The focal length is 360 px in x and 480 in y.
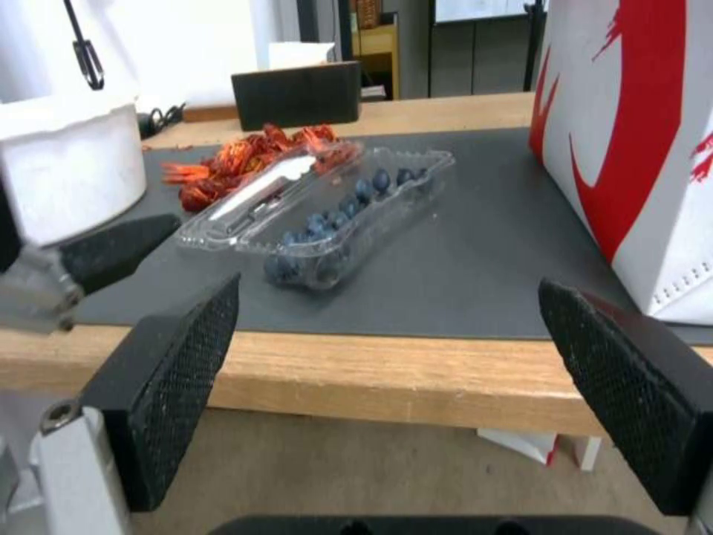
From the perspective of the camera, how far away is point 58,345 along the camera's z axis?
25.5 centimetres

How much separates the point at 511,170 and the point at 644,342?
372 millimetres

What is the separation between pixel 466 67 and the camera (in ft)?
7.983

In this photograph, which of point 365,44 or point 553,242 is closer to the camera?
point 553,242

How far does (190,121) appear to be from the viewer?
81.2cm

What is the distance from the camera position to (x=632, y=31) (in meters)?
0.217

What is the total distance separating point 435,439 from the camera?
108.6 cm

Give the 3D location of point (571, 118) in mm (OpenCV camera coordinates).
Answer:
(179, -92, 297)

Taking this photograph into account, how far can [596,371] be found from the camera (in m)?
0.092

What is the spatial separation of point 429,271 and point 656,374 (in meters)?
0.209

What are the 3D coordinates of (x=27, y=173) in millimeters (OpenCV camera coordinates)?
(-310, -66, 340)

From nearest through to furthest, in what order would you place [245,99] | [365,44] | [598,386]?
[598,386] → [245,99] → [365,44]

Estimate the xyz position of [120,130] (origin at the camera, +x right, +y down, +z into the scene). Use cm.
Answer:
(-26.3, -11.4, 40.0)

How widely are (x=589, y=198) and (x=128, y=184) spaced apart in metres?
0.472

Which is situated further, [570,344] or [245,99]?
[245,99]

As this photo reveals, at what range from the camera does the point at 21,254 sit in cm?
15.5

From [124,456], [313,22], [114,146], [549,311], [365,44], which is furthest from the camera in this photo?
[365,44]

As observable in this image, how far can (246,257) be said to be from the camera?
0.323 metres

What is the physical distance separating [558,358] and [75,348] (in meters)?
0.317

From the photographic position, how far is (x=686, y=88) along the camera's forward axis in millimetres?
183

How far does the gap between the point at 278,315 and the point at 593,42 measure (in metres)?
0.271

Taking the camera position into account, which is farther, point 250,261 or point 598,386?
point 250,261

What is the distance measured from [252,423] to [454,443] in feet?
2.127
